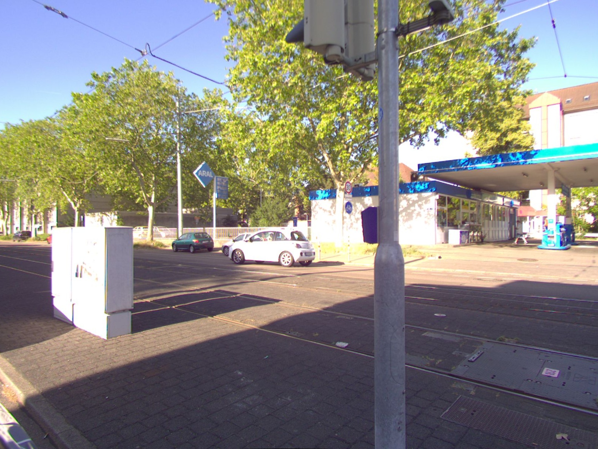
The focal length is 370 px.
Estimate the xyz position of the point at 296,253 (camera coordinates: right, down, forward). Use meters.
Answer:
(-0.11, 1.07, 13.91)

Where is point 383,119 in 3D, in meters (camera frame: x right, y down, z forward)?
(0.44, -0.53, 1.97)

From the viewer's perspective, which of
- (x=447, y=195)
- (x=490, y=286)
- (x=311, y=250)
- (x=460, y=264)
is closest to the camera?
(x=490, y=286)

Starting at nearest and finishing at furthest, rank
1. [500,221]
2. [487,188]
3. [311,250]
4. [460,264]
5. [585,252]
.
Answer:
[311,250]
[460,264]
[585,252]
[487,188]
[500,221]

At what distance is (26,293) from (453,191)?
24007 mm

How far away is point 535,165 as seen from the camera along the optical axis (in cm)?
2086

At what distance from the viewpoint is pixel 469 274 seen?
41.7 feet

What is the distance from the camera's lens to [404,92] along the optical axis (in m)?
1.98

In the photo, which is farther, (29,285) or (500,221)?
(500,221)

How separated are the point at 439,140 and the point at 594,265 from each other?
9453 millimetres

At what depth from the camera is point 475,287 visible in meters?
8.76

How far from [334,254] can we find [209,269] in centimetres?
936

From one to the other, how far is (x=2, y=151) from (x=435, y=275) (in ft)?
183

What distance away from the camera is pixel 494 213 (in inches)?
1352

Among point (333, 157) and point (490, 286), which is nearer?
point (490, 286)

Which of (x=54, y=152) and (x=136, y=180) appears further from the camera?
(x=54, y=152)

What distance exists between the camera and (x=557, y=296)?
24.9ft

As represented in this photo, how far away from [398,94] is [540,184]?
32.9m

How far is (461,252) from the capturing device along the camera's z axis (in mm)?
19328

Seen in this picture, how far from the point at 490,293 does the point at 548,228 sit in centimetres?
4854

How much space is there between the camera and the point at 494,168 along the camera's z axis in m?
21.6

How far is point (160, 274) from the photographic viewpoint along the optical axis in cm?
1148

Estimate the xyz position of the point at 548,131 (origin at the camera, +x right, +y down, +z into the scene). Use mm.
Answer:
(32883, -11962, 50167)
